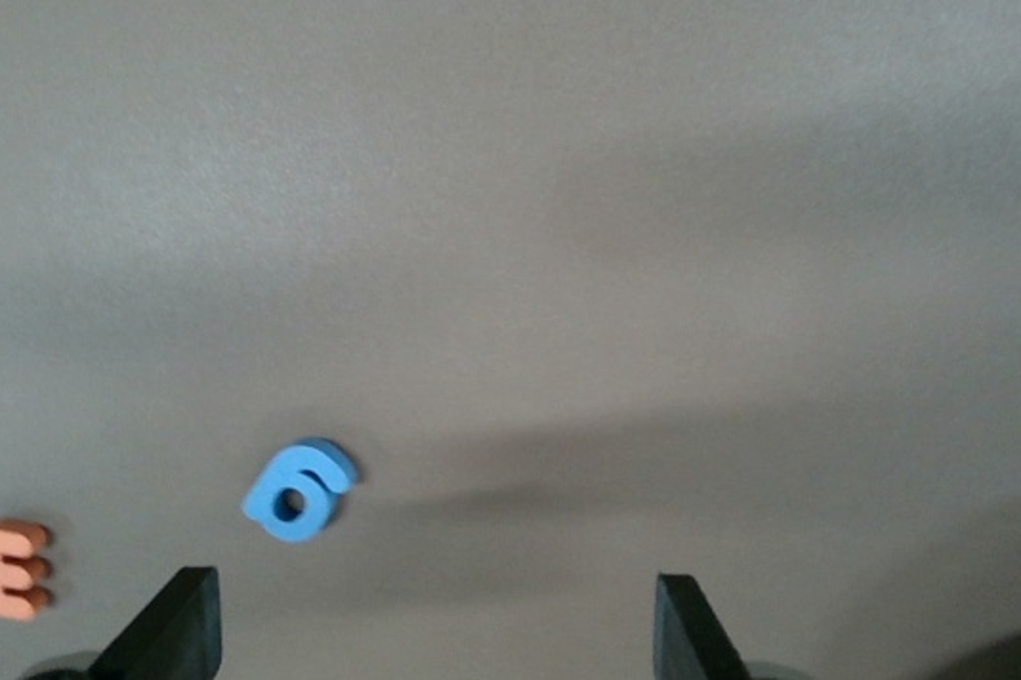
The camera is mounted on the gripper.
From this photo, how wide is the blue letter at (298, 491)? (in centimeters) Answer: ~2.5 cm
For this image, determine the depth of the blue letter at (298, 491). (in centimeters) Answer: ~23.1 cm
